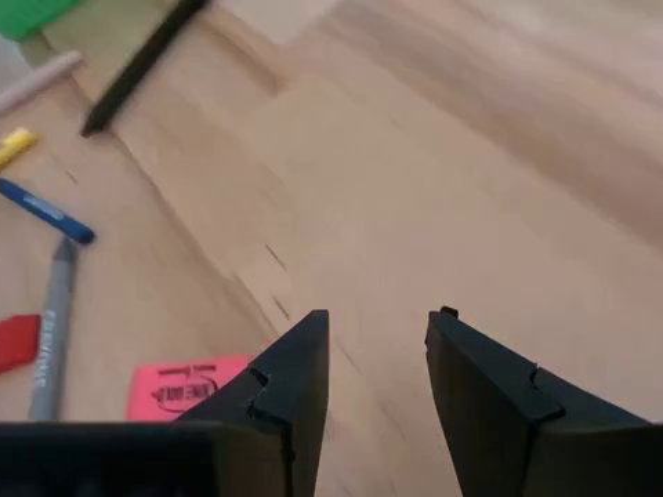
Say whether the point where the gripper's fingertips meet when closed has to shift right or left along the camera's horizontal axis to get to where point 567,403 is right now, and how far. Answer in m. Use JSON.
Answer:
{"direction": "right", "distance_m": 0.021}

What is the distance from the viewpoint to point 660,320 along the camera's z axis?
0.419 feet

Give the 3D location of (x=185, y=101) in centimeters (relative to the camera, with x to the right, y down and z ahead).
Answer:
(-7.6, -7.6, 23.4)

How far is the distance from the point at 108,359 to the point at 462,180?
0.499 feet

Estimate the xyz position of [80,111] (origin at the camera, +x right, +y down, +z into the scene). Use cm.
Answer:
(-14.2, -7.8, 25.6)

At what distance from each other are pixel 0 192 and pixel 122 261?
10.4 cm

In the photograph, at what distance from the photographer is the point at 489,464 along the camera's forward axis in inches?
2.86

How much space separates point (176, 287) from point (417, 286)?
9.6 centimetres

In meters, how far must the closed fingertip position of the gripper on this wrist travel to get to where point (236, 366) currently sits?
0.065

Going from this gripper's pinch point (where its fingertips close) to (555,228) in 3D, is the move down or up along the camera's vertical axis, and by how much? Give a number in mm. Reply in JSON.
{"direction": "up", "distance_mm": 26}

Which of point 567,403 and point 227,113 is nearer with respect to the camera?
point 567,403

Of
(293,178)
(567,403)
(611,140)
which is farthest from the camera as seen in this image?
(293,178)

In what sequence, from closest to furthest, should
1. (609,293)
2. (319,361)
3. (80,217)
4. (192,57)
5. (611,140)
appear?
(319,361), (609,293), (611,140), (80,217), (192,57)

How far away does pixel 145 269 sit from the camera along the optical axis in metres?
0.189

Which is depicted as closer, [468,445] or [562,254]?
[468,445]

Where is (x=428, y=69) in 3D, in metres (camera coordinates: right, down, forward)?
(0.043, -0.080, 0.198)

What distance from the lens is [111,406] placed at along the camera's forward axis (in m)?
0.164

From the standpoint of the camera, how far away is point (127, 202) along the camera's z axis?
0.211 metres

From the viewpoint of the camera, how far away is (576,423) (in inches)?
2.23

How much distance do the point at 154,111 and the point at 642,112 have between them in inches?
8.75

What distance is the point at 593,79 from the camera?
0.172m

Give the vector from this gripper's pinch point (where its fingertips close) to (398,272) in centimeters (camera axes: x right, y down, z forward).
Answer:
(1.1, -1.1, 4.9)

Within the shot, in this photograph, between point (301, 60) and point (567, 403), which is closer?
point (567, 403)

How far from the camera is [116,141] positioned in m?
0.234

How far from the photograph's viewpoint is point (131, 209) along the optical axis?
209 millimetres

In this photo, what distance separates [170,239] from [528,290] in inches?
5.62

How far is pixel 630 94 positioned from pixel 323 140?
12.0cm
